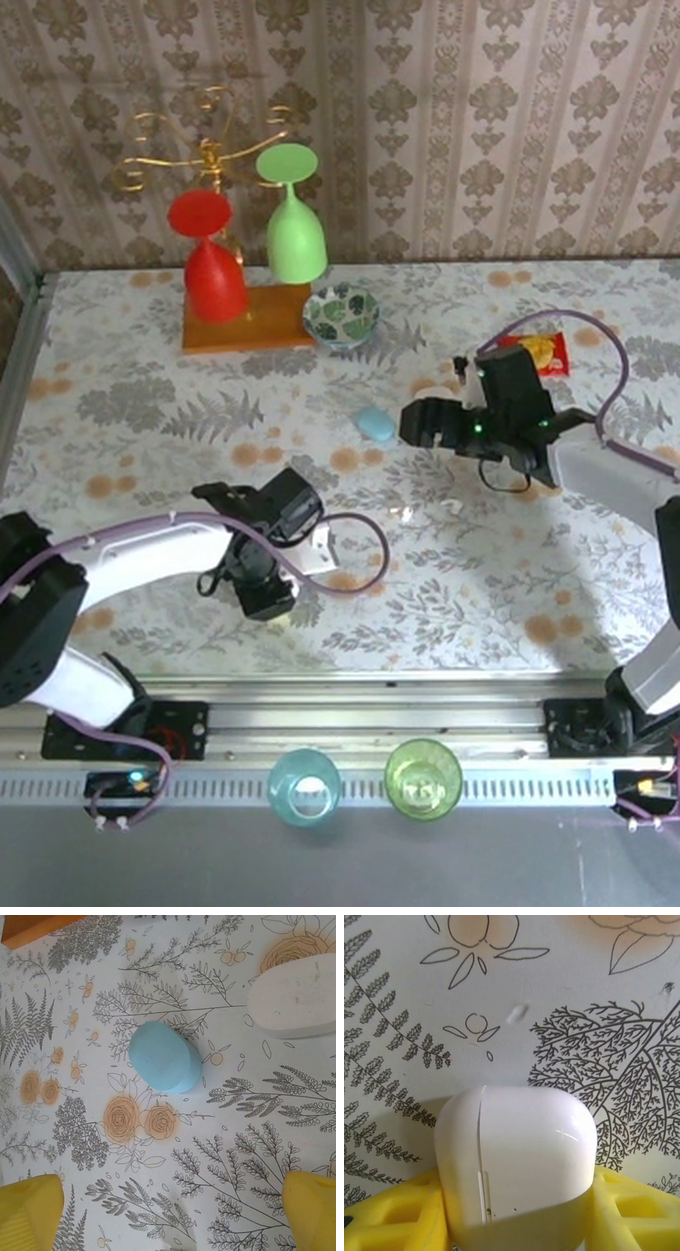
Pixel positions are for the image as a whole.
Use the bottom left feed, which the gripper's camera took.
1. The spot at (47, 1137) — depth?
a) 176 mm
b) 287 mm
b) 287 mm
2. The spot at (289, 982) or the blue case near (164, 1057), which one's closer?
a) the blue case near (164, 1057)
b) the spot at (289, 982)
b) the spot at (289, 982)
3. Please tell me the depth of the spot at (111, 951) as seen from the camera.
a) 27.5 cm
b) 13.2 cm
a) 27.5 cm
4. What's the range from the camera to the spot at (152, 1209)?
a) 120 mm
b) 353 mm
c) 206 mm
c) 206 mm
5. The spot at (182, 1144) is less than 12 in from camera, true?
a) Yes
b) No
a) Yes
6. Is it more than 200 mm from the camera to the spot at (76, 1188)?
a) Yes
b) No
a) Yes
